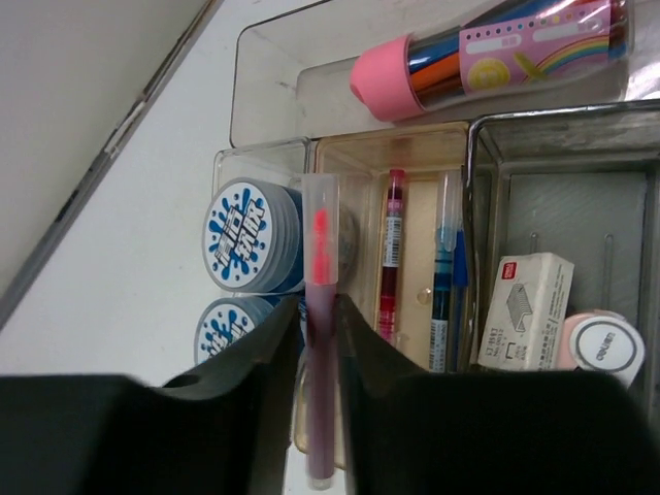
Seen from the camera, pixel (565, 240) lies at a depth of 8 in.
The range from the camera to pixel (630, 73) is 7 in.
Of pixel (246, 174) and pixel (570, 198), the lower depth value goes to pixel (570, 198).
Pixel (236, 33) appears at a camera distance of 14 in.
Comparing how far pixel (32, 114) and pixel (472, 365) are from the camera, the nearer is pixel (472, 365).
